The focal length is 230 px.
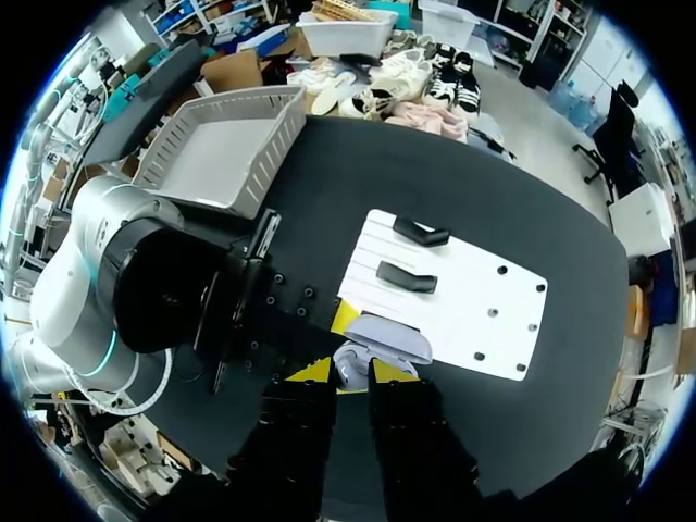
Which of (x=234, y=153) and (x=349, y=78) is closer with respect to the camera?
(x=234, y=153)

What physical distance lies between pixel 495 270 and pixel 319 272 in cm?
24.2

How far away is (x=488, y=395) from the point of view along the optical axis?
25.0cm

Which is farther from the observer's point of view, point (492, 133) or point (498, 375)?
point (492, 133)

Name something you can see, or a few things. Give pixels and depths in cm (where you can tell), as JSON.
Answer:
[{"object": "lid", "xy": [386, 339], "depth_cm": 11.0}, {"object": "small pale earbud", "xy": [349, 368]}]

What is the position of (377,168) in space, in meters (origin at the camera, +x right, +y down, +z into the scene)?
(0.038, -0.159, 0.321)

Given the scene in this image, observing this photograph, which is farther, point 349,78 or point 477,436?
point 349,78

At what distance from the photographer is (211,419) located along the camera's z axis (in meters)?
0.267

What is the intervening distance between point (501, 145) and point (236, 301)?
1.695 metres

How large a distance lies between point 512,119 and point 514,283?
1.919 meters

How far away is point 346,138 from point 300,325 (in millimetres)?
330

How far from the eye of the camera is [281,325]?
12.9cm

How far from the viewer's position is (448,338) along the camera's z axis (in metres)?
0.264

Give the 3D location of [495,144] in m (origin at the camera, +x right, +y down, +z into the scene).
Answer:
(0.740, -0.671, 0.884)

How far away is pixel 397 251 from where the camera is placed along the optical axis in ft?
0.944

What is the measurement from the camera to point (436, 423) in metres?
0.063

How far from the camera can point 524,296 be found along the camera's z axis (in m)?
0.263

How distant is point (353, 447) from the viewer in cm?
25.2
